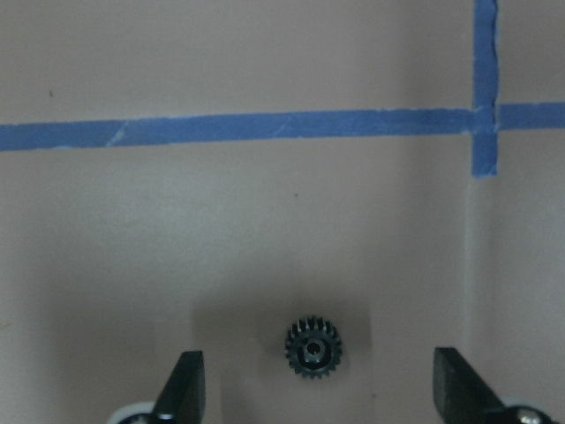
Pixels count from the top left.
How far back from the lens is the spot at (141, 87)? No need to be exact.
approximately 6 in
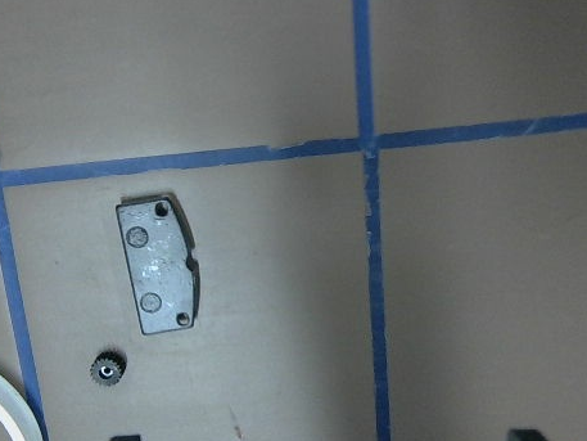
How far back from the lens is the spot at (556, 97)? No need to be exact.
approximately 15 in
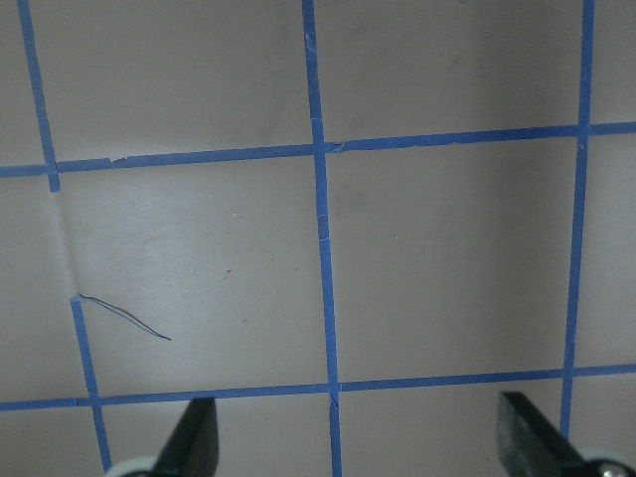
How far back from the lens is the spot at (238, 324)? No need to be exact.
approximately 18 in
